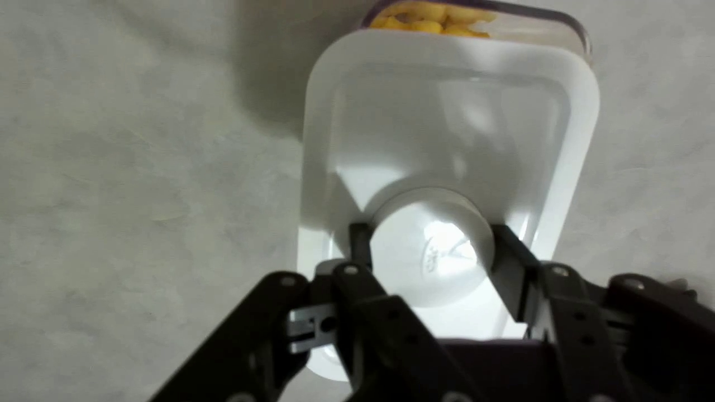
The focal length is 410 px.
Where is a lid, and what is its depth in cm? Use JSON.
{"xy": [450, 118], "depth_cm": 16.9}
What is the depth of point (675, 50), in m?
0.321
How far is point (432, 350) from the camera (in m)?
0.083
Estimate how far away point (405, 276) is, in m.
0.171
